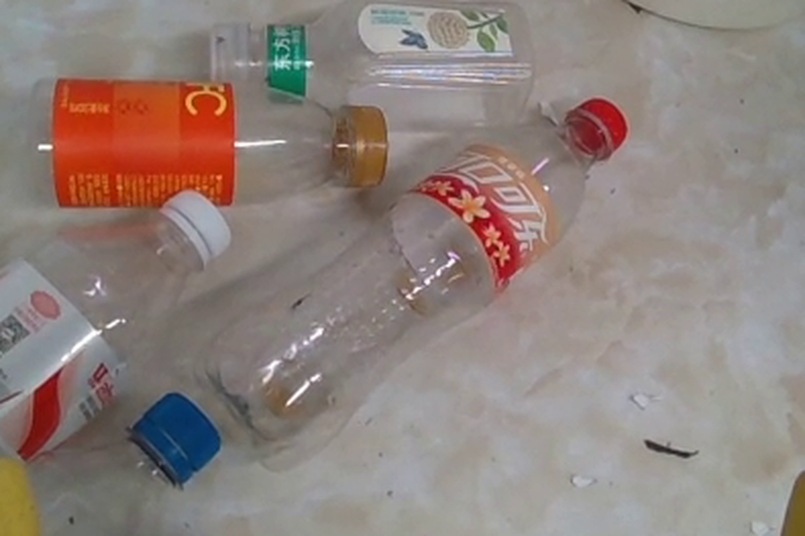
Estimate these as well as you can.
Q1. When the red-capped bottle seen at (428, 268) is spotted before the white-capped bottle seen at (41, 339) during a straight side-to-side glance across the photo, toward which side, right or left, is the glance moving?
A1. left

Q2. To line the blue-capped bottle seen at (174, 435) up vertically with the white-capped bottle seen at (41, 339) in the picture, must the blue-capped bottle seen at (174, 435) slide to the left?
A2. yes

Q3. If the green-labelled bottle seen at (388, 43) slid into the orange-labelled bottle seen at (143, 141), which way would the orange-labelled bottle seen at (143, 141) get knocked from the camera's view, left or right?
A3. left

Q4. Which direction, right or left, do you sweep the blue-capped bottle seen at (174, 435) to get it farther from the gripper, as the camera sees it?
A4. left

